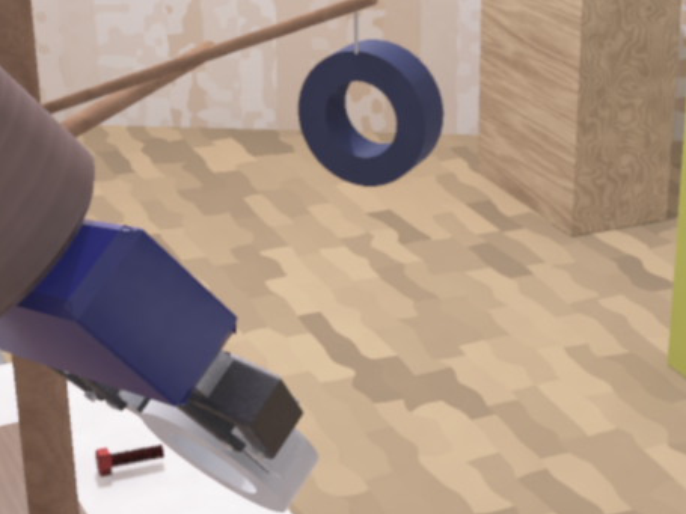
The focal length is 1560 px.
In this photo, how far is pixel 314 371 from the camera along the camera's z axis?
8.423 feet

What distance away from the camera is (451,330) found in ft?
8.857

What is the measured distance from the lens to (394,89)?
62.1 centimetres

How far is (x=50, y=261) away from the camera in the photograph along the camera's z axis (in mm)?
408

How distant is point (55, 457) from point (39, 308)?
380 millimetres

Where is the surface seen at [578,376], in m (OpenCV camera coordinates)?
(0.384, 0.194, 2.537)

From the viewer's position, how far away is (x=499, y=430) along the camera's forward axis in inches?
93.60

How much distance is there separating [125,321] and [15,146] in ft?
0.174

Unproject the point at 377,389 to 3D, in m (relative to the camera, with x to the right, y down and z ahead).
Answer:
(0.056, 0.213, 2.505)

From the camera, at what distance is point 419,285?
2877 mm

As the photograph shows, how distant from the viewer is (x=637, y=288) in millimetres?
2850

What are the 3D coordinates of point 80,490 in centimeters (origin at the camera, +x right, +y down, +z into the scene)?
(-16.1, 14.3, 96.2)

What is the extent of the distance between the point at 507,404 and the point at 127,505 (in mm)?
1558

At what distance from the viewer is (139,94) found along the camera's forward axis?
0.796 metres

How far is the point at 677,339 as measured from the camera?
252.3 centimetres
